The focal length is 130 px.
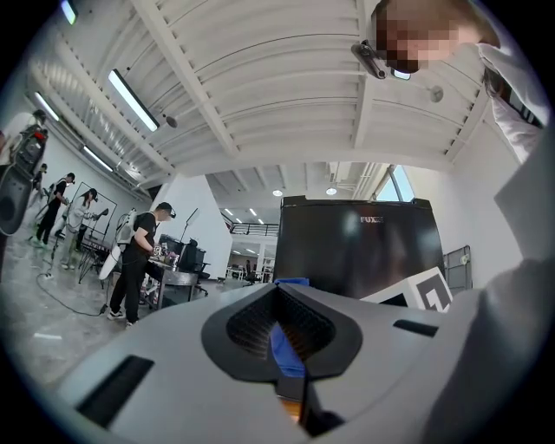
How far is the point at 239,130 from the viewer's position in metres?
1.798

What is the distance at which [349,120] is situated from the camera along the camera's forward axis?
1403 millimetres

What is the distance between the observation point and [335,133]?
164.0cm

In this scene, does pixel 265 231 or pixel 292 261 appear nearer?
pixel 292 261

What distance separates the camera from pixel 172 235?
2668mm

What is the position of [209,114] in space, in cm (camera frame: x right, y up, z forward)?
(-88.8, 140.5, 136.7)

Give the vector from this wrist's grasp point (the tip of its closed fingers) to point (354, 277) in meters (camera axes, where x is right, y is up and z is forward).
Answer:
(0.141, -0.056, 0.105)

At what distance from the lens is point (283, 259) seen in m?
0.267

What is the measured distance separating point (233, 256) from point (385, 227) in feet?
20.231

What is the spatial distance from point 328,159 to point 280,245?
1.974m

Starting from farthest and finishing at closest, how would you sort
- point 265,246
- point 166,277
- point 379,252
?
point 265,246 > point 166,277 > point 379,252

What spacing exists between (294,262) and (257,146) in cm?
228.7

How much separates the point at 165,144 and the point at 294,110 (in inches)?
102.13

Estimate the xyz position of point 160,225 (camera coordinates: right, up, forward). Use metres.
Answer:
(-2.549, -0.142, 2.362)

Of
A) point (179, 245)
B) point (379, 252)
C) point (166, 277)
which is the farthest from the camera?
point (179, 245)

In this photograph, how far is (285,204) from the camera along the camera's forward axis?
320 mm

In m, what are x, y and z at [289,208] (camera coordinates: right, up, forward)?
(0.032, 0.026, 0.312)

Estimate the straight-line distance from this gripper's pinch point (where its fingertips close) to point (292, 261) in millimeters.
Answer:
156

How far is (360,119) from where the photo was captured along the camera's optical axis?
1.179 metres

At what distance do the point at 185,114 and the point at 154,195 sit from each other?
9.969 feet

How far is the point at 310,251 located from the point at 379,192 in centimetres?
650.0

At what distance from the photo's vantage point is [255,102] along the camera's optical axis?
4.528 feet

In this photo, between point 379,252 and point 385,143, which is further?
point 385,143

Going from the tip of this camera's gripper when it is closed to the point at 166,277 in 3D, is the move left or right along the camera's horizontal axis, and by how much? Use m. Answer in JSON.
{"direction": "left", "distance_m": 1.147}

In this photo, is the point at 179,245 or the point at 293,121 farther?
the point at 179,245

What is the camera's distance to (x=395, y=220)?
0.757 feet

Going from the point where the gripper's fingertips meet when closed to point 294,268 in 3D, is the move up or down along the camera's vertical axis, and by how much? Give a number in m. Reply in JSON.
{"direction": "down", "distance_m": 0.045}
